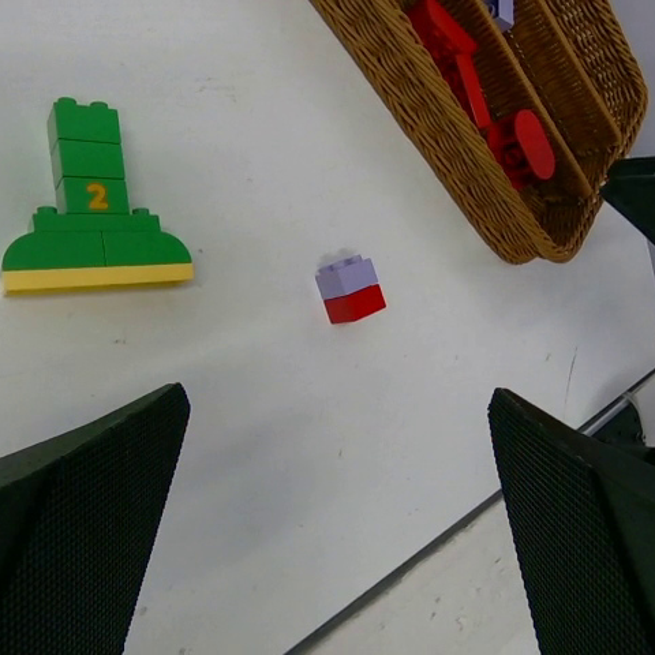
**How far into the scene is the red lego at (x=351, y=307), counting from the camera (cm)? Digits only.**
38.0

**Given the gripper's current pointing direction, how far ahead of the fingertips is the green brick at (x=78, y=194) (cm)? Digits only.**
14.8

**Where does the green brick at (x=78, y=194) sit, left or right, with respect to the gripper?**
left

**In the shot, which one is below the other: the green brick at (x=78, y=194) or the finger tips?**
the finger tips

